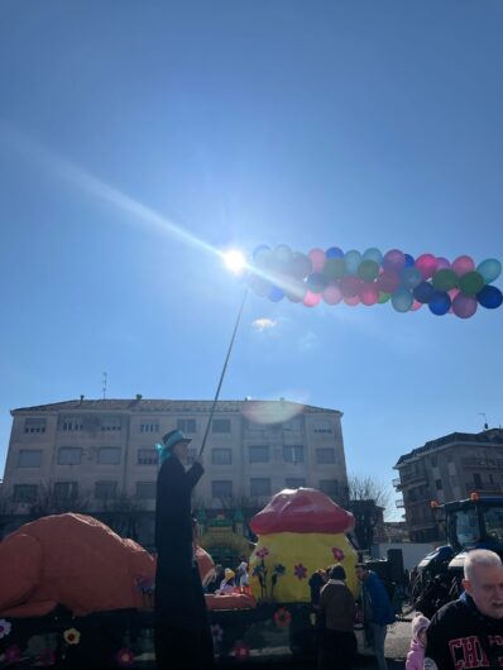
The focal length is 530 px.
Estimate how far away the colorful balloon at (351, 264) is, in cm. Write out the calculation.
Endpoints: (353, 249), (353, 274)
Real size ≈ 38.6 cm
Size in pixels = 274 - 249 = 25 px
Distance from the camera = focal length * real size / size in pixels = 530 * 38.6 / 25 = 818.3 cm
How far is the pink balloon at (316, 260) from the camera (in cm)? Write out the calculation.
Endpoints: (316, 248), (316, 271)
Real size ≈ 36.3 cm
Size in pixels = 271 - 248 = 23 px
Distance from the camera = focal length * real size / size in pixels = 530 * 36.3 / 23 = 836.5 cm
